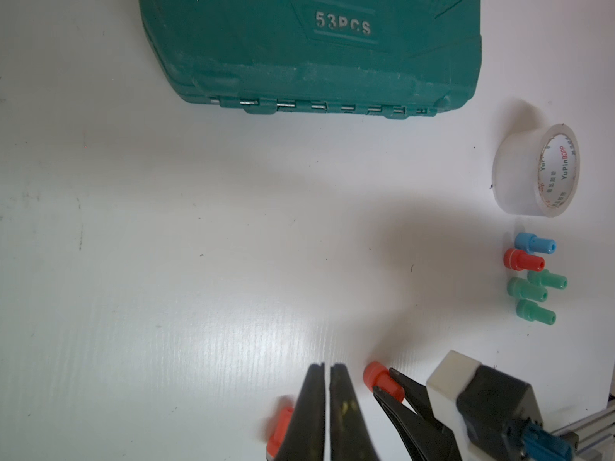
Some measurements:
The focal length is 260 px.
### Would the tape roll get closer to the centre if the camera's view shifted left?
no

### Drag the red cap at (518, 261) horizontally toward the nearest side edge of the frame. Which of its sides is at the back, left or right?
left

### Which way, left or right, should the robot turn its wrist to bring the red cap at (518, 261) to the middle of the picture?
right

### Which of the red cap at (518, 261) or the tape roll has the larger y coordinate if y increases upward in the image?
the tape roll

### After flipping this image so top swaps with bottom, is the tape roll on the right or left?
right

